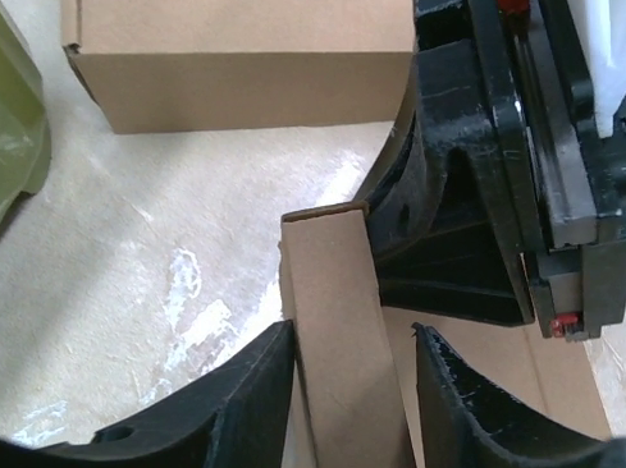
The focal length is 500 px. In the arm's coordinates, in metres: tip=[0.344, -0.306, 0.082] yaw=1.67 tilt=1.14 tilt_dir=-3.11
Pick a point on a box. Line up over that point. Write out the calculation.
Box: at (188, 35)
Spot straight below the gripper: (355, 335)
Offset right in the image ≈ -0.063 m
Offset up in the image ≈ 0.112 m
Image right, in the arm's axes = (cos(yaw), sin(yaw)) = (cos(1.67), sin(1.67)) = (-0.099, 0.995)
Image up, in the arm's axes = (-sin(yaw), cos(yaw)) = (-0.995, -0.099)
Move = offset right × image right + offset up × image up = -0.063 × (-0.099, 0.995) + 0.112 × (-0.995, -0.099) = (-0.105, -0.074) m
New position = tip + move = (0.344, -0.306) + (-0.105, -0.074) = (0.239, -0.380) m
Length of the move = √((-0.105)² + (-0.074)²) = 0.128 m
Lined up before moving (within 0.02 m)? 0.128 ≥ 0.02, so no
